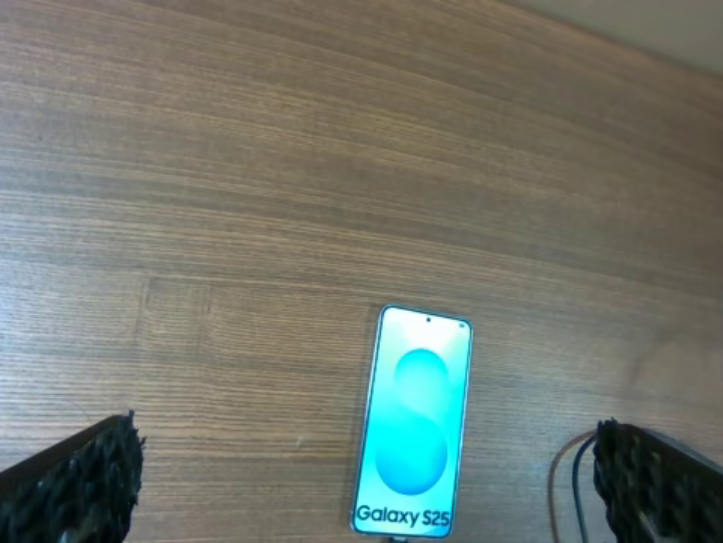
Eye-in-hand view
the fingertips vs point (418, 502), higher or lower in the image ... Higher
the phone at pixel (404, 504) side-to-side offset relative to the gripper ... 2 centimeters right
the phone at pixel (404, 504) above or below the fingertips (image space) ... Below
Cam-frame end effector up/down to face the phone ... Down
